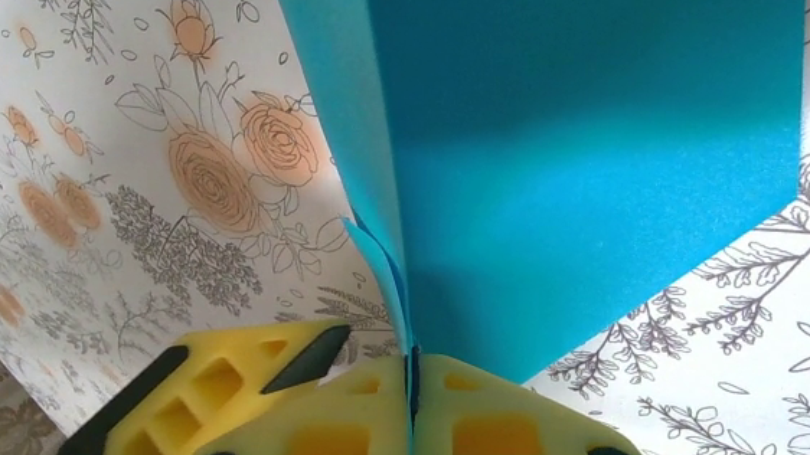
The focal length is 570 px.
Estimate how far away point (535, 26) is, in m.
0.099
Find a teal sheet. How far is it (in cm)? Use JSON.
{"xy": [546, 16], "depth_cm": 9.7}
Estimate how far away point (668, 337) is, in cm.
12.3
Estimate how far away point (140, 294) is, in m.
0.267
